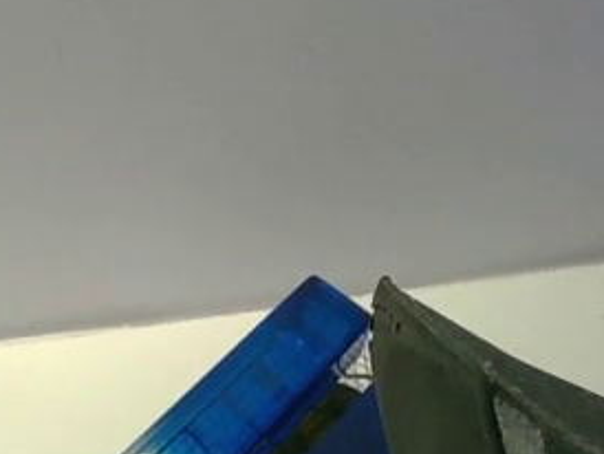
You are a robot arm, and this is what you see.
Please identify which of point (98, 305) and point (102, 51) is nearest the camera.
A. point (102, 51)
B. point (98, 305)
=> A
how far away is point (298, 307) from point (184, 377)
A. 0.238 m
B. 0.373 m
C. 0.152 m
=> A
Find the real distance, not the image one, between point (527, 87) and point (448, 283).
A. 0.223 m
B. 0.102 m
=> A
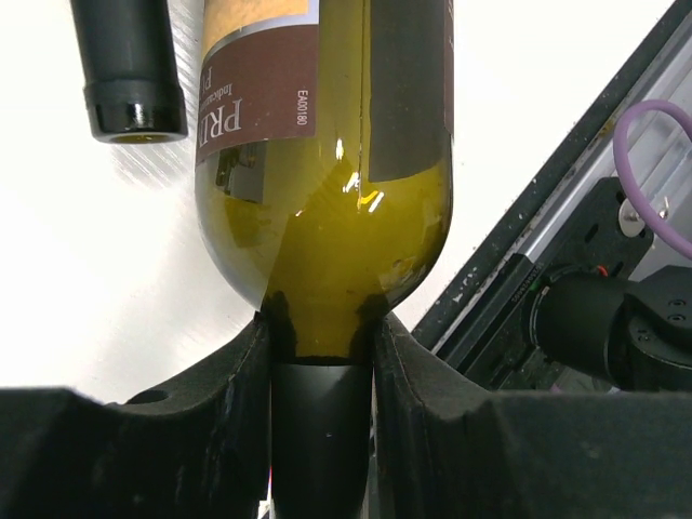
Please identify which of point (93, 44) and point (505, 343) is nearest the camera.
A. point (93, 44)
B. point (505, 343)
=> A
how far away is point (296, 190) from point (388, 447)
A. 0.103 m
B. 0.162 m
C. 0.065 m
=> C
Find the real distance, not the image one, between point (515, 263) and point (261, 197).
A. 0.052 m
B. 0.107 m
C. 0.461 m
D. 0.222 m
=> D
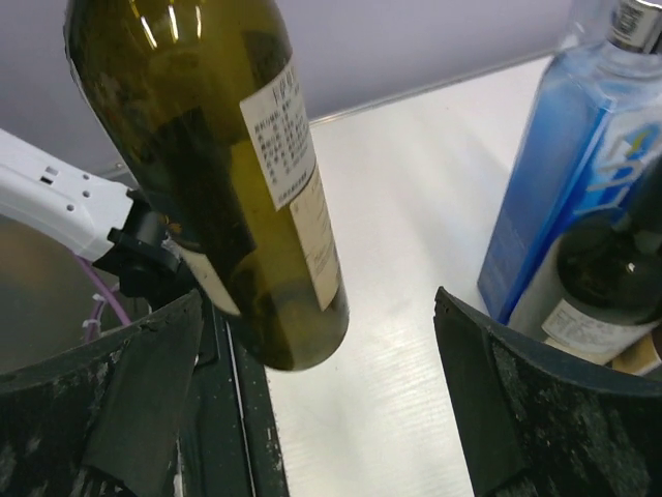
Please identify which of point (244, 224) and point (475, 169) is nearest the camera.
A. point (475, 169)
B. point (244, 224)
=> B
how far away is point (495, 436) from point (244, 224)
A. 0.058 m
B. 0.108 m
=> B
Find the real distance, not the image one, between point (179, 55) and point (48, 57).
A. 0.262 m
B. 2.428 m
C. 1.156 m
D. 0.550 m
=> D
